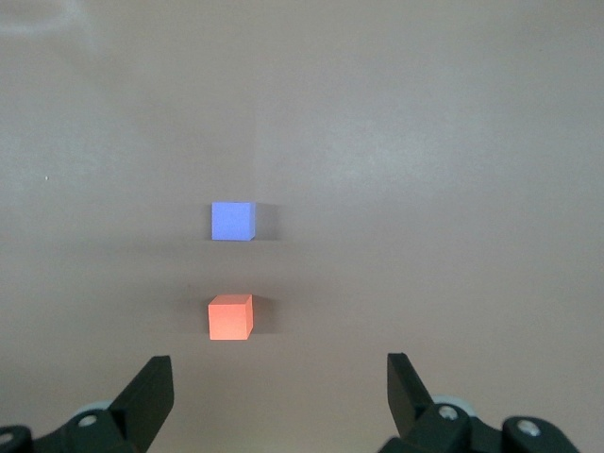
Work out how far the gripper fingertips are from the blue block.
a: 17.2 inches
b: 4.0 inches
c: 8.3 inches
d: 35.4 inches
a
